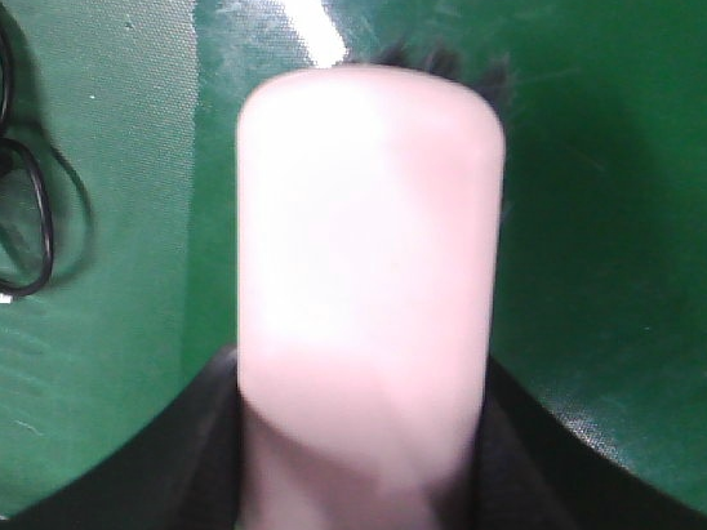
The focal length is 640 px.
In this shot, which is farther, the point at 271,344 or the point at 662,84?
the point at 662,84

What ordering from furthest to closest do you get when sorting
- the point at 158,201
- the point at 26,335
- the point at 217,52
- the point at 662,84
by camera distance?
the point at 26,335 → the point at 158,201 → the point at 217,52 → the point at 662,84

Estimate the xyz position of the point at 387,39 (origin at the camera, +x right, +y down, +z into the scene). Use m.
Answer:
(0.011, -0.071, 0.197)

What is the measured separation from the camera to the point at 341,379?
0.334ft

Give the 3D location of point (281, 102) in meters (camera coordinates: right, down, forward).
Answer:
(-0.011, -0.025, 0.096)

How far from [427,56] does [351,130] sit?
115mm

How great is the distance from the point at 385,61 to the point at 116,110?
0.097 meters

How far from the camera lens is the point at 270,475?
0.356 feet

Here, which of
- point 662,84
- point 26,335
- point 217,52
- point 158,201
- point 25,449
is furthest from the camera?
point 25,449

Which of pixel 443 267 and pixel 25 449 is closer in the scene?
pixel 443 267

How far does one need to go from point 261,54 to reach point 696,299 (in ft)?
0.526

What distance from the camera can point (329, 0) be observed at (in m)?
0.197

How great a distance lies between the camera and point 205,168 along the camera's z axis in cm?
22.5

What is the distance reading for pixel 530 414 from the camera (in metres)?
0.093

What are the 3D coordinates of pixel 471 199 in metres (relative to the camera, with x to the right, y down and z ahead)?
(0.018, -0.010, 0.097)

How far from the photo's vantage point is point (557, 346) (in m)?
0.221

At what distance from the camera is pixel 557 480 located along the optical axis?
0.250 feet

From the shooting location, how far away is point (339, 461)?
4.13 inches

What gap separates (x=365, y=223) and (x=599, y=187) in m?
0.130

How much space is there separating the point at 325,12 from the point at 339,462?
145 millimetres

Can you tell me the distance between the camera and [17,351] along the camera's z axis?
0.271 meters

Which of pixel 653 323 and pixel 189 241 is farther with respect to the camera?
pixel 189 241
